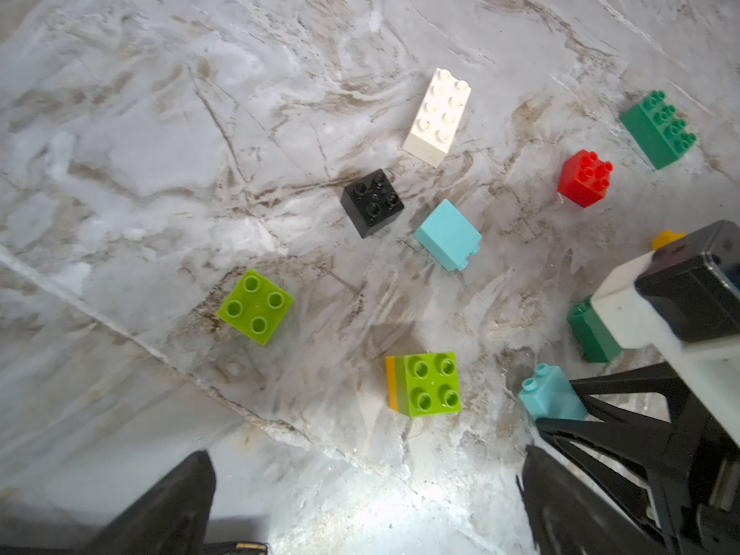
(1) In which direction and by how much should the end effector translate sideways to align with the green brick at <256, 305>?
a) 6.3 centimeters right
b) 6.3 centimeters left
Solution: b
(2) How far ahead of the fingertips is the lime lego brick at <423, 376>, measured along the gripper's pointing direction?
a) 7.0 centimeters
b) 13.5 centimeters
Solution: a
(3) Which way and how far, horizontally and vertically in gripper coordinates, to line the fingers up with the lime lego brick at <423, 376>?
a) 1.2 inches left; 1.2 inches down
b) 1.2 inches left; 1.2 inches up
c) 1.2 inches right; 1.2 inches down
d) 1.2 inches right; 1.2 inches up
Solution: c
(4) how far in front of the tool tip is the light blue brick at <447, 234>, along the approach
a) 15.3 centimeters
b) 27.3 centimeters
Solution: a
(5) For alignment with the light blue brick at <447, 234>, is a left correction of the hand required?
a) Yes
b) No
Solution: b
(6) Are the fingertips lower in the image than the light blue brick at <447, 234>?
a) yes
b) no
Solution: a
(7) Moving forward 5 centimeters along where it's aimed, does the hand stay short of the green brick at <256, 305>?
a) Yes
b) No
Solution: a
